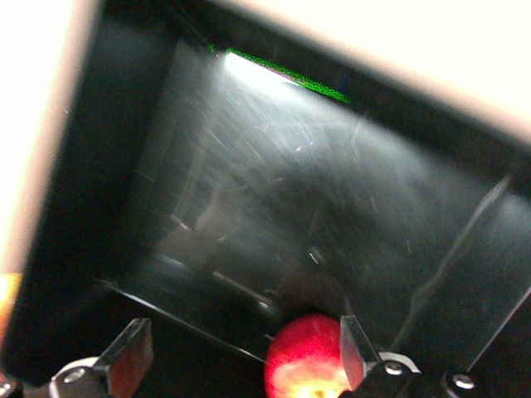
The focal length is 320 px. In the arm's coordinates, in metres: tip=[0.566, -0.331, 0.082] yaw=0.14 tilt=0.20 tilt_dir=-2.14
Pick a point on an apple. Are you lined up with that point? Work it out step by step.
Apple: pixel (307, 361)
Where the gripper would land: (270, 253)
Gap right in the image ≈ 0.030 m
Gap up in the image ≈ -0.059 m
Image right, in the arm's axes = (cos(yaw), sin(yaw)) = (cos(0.14), sin(0.14)) = (0.990, 0.140)
Image up, in the arm's axes = (-sin(yaw), cos(yaw)) = (-0.140, 0.990)
Move = gap right · image right + gap up · image up = 0.030 · (0.990, 0.140) + (-0.059) · (-0.140, 0.990) = (0.038, -0.054) m
Goal = tip + move = (0.566, -0.331) + (0.038, -0.054) = (0.604, -0.385) m
Distance to move = √(0.038² + (-0.054)²) = 0.066 m
Lined up (within 0.02 m)? 0.066 ≥ 0.02, so no
